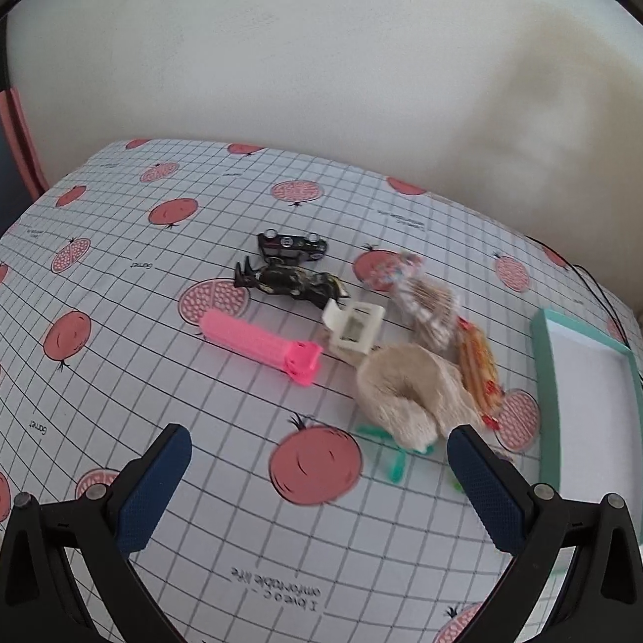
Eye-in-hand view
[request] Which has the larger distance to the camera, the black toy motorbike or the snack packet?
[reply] the black toy motorbike
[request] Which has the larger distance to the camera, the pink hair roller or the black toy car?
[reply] the black toy car
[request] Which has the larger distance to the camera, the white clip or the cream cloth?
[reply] the white clip
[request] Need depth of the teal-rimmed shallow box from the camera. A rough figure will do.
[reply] 247 mm
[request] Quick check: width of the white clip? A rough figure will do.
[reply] 48 mm
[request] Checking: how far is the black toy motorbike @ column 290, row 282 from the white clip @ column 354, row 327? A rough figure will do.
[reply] 72 mm
